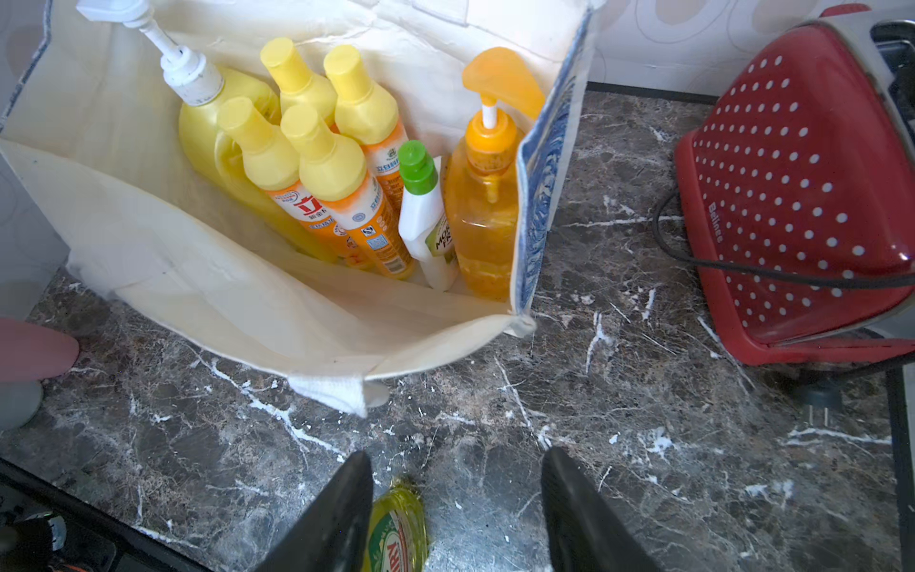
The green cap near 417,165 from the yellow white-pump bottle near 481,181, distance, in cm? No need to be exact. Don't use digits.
five centimetres
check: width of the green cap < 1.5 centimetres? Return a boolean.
false
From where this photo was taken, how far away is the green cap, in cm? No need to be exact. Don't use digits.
twenty-five centimetres
